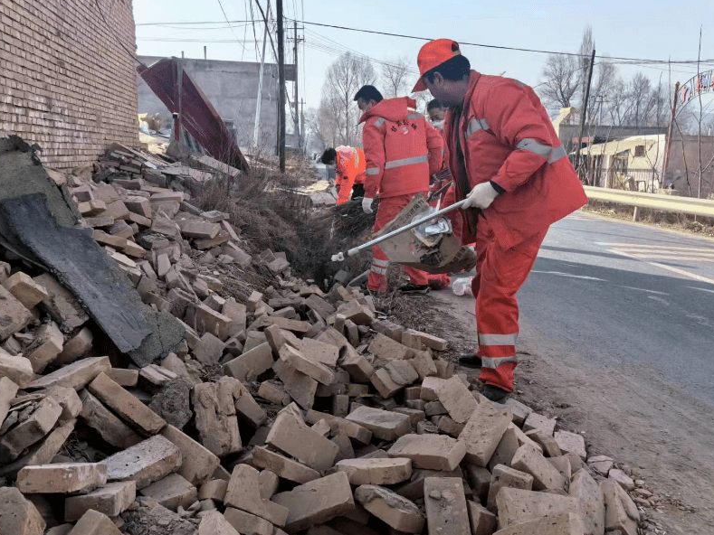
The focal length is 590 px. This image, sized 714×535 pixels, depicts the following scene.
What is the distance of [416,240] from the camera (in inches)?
155

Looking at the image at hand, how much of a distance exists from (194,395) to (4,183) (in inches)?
74.6

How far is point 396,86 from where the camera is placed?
46.3m

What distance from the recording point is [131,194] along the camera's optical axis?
6498 millimetres

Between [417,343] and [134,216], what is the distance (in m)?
2.92

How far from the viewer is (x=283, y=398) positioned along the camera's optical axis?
10.3ft

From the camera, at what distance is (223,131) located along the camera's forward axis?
460 inches

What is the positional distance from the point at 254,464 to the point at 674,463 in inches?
83.7

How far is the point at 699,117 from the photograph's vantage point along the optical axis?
1867cm

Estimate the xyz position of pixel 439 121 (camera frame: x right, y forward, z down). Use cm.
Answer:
(109, 779, -193)

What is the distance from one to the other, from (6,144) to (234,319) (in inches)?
71.7

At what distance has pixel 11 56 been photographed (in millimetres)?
5941

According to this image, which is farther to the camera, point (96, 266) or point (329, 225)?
point (329, 225)

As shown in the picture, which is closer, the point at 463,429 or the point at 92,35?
the point at 463,429

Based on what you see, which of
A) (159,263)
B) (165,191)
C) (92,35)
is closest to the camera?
(159,263)

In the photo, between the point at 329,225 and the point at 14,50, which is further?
the point at 329,225

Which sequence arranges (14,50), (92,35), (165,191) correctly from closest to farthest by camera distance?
(14,50) < (165,191) < (92,35)

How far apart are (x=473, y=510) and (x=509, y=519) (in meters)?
0.14

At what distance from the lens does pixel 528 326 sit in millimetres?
5441

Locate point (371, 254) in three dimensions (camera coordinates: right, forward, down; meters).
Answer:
(0.18, 7.28, -0.16)

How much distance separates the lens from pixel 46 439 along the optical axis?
2.19m

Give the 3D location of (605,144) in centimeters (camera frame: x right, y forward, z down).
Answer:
(1209, 2843, -600)

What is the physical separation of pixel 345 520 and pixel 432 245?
6.48 feet
